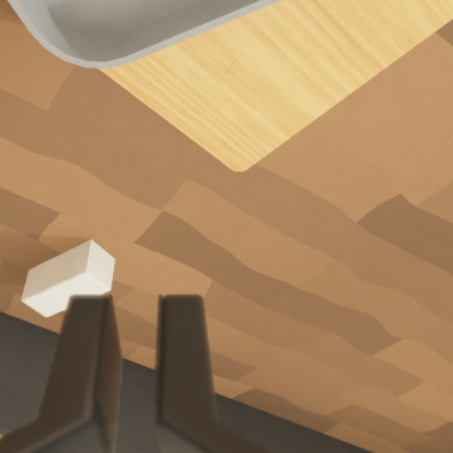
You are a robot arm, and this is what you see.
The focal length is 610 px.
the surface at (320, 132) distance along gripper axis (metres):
0.329
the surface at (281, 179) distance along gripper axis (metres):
0.332
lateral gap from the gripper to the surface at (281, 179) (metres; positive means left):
-0.093
